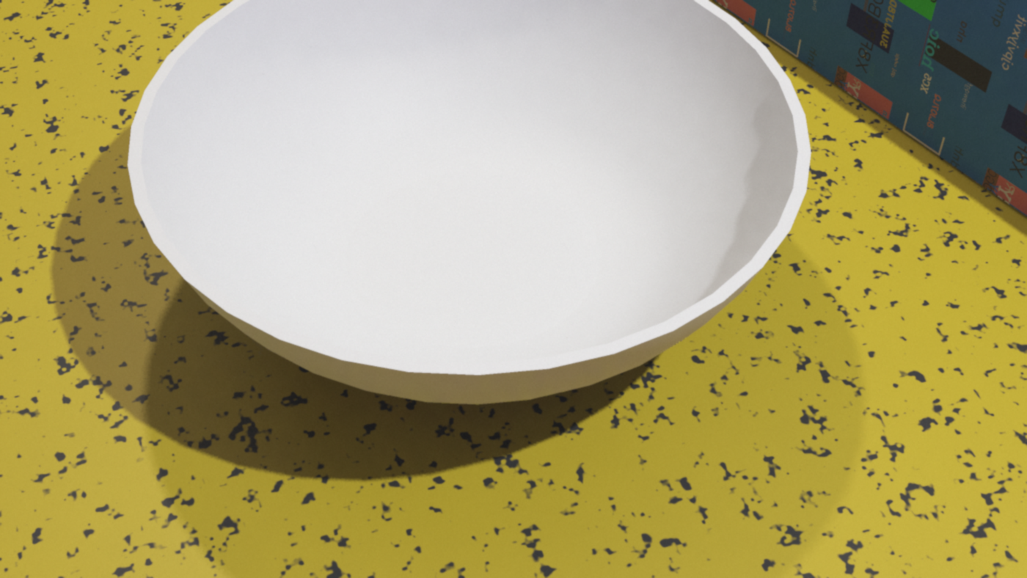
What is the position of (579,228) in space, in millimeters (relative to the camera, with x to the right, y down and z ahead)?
(18, -16, 381)

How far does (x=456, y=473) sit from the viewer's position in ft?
1.077

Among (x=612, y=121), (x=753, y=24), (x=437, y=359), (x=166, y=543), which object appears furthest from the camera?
(x=753, y=24)

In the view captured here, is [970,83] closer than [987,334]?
No

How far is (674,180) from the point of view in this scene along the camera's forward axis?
0.379 metres

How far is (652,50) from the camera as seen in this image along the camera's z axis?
39.0 cm

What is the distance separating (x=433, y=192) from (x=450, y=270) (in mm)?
31

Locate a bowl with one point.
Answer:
(469, 183)

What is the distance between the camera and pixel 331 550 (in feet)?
1.028

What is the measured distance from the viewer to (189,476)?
1.073ft

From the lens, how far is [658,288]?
357 millimetres

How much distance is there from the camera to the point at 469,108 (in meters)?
0.405

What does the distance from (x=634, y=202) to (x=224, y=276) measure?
0.113 m

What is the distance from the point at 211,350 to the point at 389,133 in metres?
0.085

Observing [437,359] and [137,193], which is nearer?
[137,193]

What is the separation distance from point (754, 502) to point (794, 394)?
0.115ft

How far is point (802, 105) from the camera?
426 mm

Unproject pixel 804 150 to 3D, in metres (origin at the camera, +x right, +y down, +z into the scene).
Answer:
(0.069, -0.033, 0.336)
